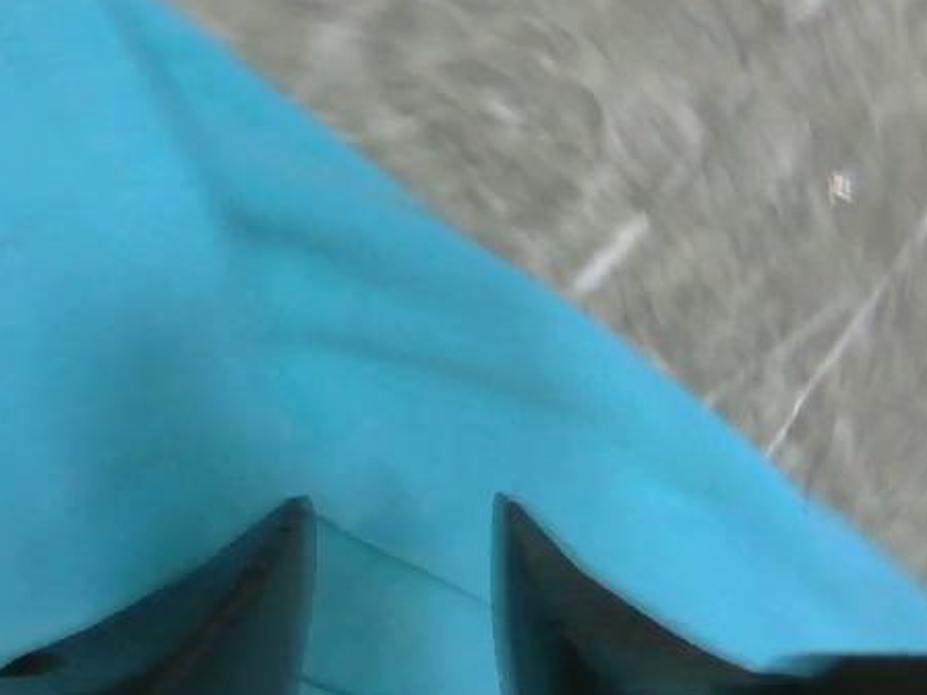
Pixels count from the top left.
left/right distance from the fingertips to the turquoise cloth at (87, 305)
Left 6.1cm
Suppose you drive the end effector forward by 1.9cm. Would you still come up short of the turquoise cloth at (87, 305)? Answer yes or no.
Yes
